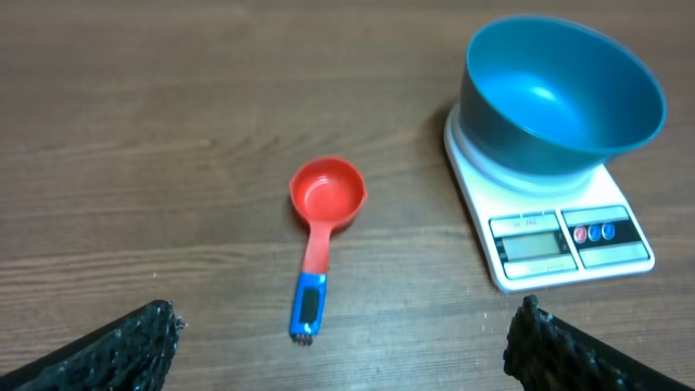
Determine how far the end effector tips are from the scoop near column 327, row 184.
24.5 cm
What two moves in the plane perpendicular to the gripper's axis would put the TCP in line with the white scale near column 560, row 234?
right by 19.0 cm, down by 9.6 cm
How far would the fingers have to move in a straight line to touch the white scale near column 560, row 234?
29.0 cm
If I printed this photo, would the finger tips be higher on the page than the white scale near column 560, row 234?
no
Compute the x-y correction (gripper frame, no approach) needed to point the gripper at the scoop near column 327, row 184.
left by 2.0 cm, down by 6.5 cm
